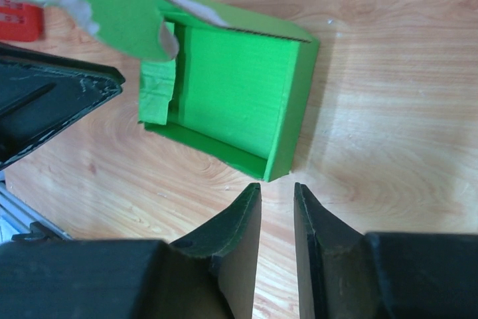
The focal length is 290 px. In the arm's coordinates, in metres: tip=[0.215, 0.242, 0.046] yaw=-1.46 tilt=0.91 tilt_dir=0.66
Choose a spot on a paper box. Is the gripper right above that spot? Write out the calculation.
Paper box: pixel (224, 99)
Spot straight below the gripper: (298, 180)
Gap right in the image: about -0.059 m
Gap up in the image: about 0.052 m
Image right, in the arm's axes = (cos(yaw), sin(yaw)) = (cos(-1.46), sin(-1.46)) = (0.111, -0.994)
Image up, in the arm's axes = (-sin(yaw), cos(yaw)) = (0.994, 0.111)
Move = gap right * image right + gap up * image up = -0.059 * (0.111, -0.994) + 0.052 * (0.994, 0.111) = (0.045, 0.064) m
New position = tip + move = (0.215, 0.242) + (0.045, 0.064) = (0.260, 0.306) m
Length of the move = sqrt(0.045^2 + 0.064^2) = 0.078 m
Lined up (within 0.02 m)? 0.078 >= 0.02, so no
